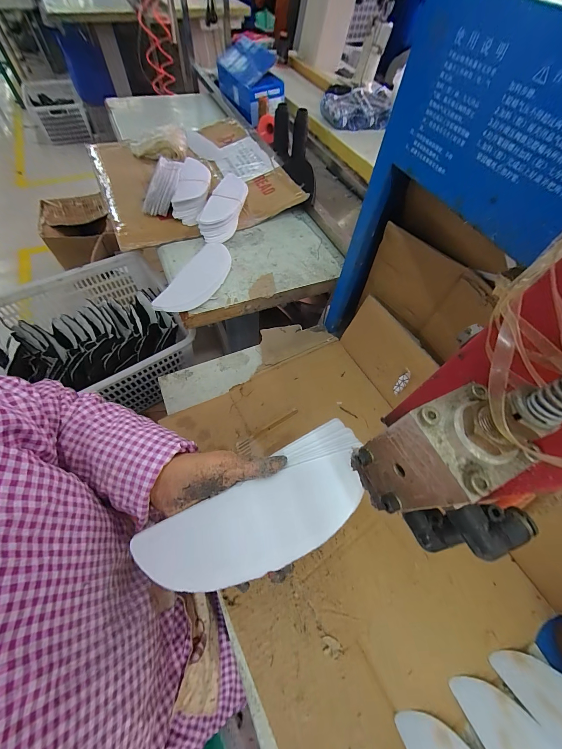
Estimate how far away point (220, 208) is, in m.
0.66
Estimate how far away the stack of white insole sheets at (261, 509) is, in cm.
25.0
